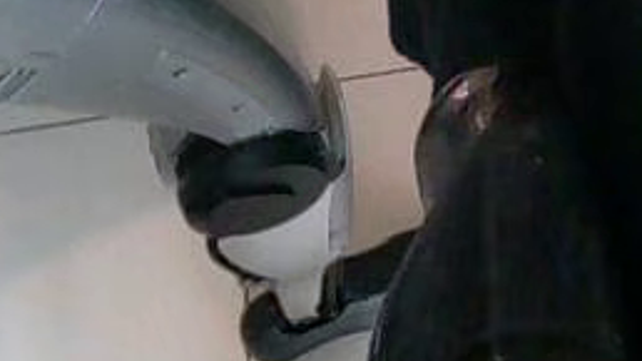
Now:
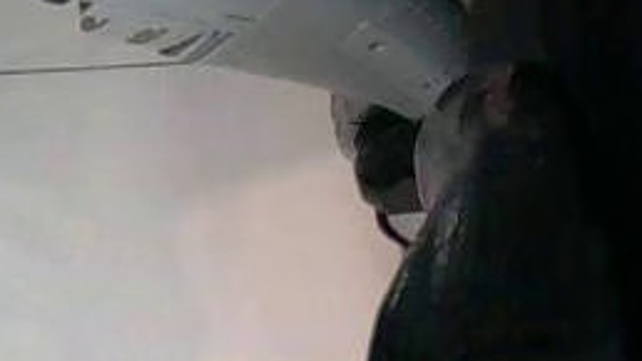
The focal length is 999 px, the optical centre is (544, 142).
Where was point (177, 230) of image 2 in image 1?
[2, 300]
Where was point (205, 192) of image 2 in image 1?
[28, 259]
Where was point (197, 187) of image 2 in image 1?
[20, 255]
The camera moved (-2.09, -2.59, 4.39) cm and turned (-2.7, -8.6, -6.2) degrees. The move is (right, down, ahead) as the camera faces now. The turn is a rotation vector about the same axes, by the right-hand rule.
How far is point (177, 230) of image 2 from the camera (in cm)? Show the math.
Match in image 1: (2, 300)
Lens distortion: small
Corrected for the turn = (2, 300) rotated by (2.7, 8.6, 6.2) degrees = (174, 196)
Shift in y = 196 - 230 = -34 px
Pixels from centre = 196 - 142 = 54 px
Depth = (focal length * move down - pixels from centre * move ahead) / shift = (999 * (-2.59) - 54 * 4.39) / (-34) = (-2587.41 - 237.06) / (-34) = -2824.47 / (-34) = 83.1 cm
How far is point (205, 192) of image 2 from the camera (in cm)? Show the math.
Match in image 1: (28, 259)
Lens distortion: small
Corrected for the turn = (28, 259) rotated by (2.7, 8.6, 6.2) degrees = (200, 161)
Shift in y = 161 - 192 = -31 px
Pixels from centre = 161 - 142 = 19 px
Depth = (focal length * move down - pixels from centre * move ahead) / shift = (999 * (-2.59) - 19 * 4.39) / (-31) = (-2587.41 - 83.41) / (-31) = -2670.82 / (-31) = 86.2 cm
